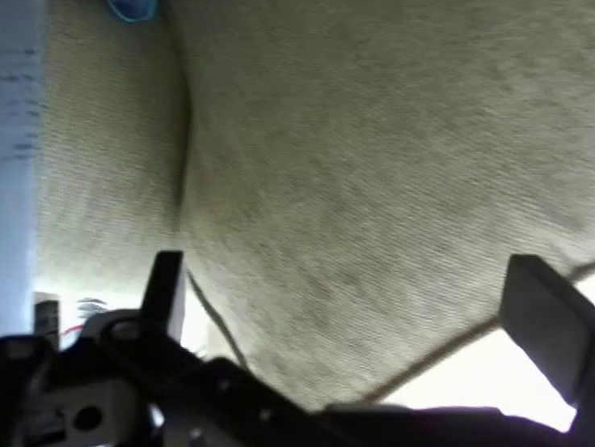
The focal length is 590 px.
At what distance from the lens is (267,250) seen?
0.407 metres

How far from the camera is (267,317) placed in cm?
42.9

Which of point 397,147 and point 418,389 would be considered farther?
point 418,389

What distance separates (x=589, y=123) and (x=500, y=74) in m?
0.048

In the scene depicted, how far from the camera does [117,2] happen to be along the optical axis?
40.2 centimetres

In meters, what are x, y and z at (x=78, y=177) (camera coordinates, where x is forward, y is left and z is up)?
(0.424, 0.163, 0.034)

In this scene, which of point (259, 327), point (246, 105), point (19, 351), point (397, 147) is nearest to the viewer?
point (19, 351)

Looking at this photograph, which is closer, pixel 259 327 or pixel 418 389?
pixel 418 389

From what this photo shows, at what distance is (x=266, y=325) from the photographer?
434 millimetres

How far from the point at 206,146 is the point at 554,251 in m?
0.234

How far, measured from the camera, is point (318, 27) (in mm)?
345

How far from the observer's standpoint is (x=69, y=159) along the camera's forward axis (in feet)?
1.362

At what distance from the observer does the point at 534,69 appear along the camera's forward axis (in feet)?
0.988

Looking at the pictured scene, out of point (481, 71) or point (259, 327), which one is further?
point (259, 327)

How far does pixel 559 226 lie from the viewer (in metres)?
0.341

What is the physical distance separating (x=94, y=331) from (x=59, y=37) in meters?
0.336

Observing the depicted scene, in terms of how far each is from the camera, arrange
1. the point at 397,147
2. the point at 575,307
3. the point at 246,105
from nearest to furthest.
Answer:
1. the point at 575,307
2. the point at 397,147
3. the point at 246,105

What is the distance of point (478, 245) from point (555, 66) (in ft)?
0.337

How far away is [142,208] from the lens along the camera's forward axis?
1.501 ft

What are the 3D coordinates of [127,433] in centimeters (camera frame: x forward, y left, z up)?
(11.5, 3.4, -4.1)

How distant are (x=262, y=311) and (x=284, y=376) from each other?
5.6 centimetres

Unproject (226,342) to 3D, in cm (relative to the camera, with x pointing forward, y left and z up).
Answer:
(47.3, 5.7, -9.5)

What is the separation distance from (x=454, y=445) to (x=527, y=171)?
0.260 meters
